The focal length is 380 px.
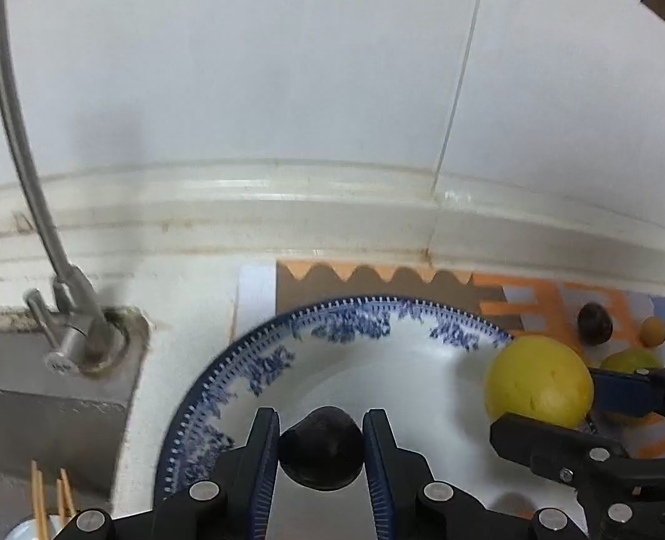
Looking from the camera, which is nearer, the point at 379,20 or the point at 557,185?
the point at 379,20

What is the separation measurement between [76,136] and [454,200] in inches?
10.30

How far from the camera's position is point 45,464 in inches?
6.23

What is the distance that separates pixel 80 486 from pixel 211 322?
13.0cm

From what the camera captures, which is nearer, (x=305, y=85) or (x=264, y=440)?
(x=264, y=440)

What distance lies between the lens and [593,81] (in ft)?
0.657

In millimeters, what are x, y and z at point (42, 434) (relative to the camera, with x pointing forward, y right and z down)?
(157, -167, 88)

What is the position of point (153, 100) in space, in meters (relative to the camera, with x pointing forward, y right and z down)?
(0.198, -0.106, -0.106)

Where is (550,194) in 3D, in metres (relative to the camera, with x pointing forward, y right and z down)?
(0.265, 0.171, -0.065)

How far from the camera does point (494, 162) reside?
247mm

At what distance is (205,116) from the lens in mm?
211

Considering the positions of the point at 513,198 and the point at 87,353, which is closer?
the point at 87,353

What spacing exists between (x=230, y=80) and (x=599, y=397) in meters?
0.251

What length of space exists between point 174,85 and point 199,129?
3.4 centimetres

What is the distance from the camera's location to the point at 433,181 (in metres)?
0.255

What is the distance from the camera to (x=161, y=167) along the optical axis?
0.228 m

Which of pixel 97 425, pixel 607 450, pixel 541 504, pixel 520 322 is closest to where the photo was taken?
pixel 607 450

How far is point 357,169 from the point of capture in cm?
24.6

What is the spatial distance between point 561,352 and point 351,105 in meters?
0.175

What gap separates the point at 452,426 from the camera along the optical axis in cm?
16.7

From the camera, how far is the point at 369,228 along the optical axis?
0.851ft

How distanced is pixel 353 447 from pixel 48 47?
269 millimetres

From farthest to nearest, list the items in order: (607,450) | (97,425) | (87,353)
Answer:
(87,353)
(97,425)
(607,450)
